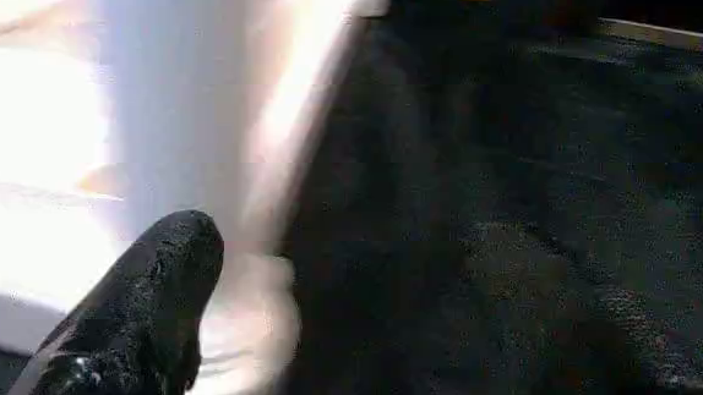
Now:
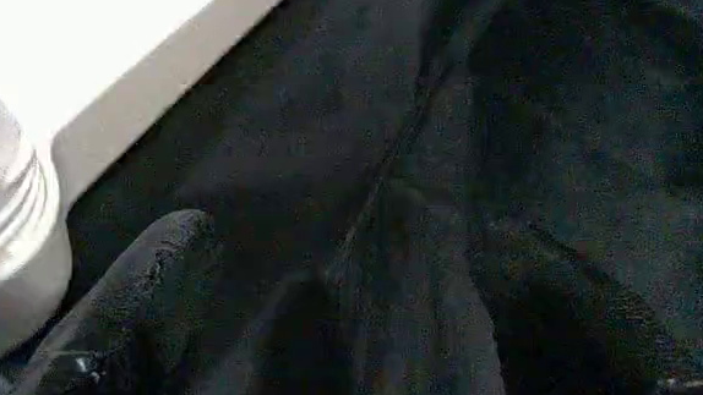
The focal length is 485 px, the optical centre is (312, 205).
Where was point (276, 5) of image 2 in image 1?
[310, 132]
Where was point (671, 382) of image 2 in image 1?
on the gripper
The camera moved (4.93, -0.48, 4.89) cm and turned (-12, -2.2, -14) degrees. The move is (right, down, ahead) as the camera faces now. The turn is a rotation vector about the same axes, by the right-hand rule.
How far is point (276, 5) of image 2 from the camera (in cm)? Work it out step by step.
Match in image 1: (310, 132)
Lens distortion: small
Corrected for the turn = (310, 132) rotated by (12, 2.2, 14) degrees = (361, 28)
Shift in x = 361 - 276 = 85 px
Pixels from centre = 361 - 312 = 49 px
Depth = (focal length * move right - pixels from centre * move ahead) / shift = (485 * 4.93 - 49 * 4.89) / 85 = (2391.05 - 239.61) / 85 = 2151.44 / 85 = 25.3 cm
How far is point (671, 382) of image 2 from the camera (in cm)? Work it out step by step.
Match in image 1: it moves with the camera, so can't triangulate
Estimated depth ≈ 5.9 cm
